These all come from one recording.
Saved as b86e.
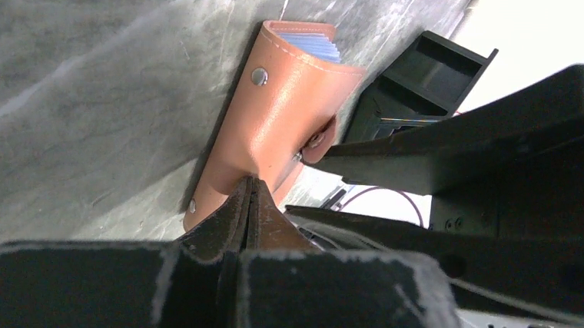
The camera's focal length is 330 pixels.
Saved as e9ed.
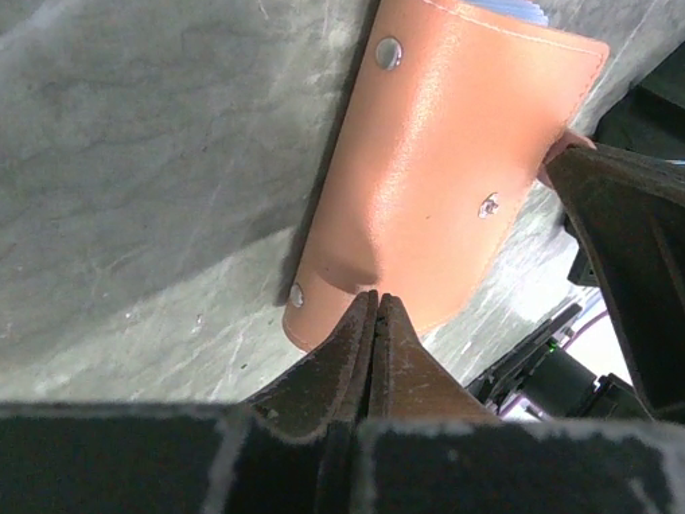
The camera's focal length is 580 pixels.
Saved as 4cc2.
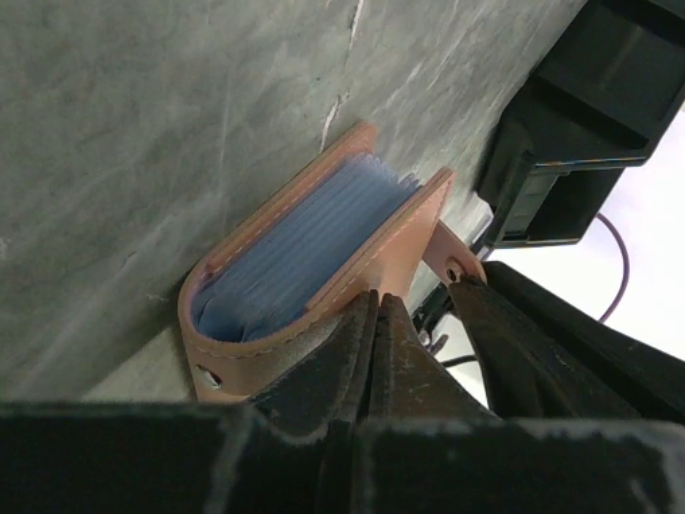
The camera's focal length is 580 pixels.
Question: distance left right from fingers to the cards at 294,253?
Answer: To be in line with the cards at 294,253, the fingertips should slide 1.8 cm left.

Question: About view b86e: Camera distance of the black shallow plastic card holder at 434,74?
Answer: The camera is separated from the black shallow plastic card holder at 434,74 by 34.5 cm.

